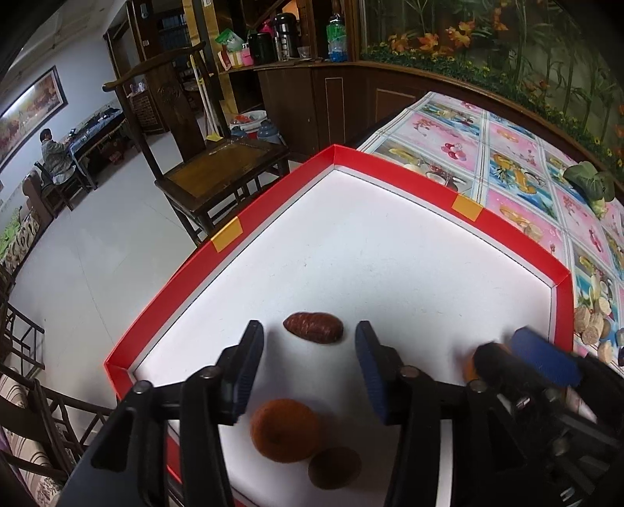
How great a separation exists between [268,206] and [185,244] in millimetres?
1305

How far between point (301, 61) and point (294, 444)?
1.580 m

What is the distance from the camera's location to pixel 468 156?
26.4 centimetres

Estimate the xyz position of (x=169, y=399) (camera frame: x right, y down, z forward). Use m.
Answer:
(-0.049, 0.048, 0.064)

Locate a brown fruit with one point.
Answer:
[334, 467]

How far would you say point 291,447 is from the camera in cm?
8.0

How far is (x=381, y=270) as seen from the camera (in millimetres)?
159

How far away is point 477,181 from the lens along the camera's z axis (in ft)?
0.756

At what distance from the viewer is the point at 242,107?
1.633m

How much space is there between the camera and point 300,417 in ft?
0.289

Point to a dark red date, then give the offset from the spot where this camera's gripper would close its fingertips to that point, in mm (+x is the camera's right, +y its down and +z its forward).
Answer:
(314, 332), offset (3, 2, -4)

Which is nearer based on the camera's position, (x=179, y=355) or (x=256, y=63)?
(x=179, y=355)

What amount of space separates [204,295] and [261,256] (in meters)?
0.050

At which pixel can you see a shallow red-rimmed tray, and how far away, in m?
(273,211), 0.184 m

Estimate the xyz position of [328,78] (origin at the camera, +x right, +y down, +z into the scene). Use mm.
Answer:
(104, -1034, 1052)

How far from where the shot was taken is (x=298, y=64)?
102.2 cm

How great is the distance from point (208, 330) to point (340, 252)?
0.104 metres

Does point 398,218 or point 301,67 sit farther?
point 301,67

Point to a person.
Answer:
(55, 156)

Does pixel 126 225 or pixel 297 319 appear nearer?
pixel 297 319

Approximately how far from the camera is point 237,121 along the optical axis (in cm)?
149.9

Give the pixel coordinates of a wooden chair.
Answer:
(222, 172)
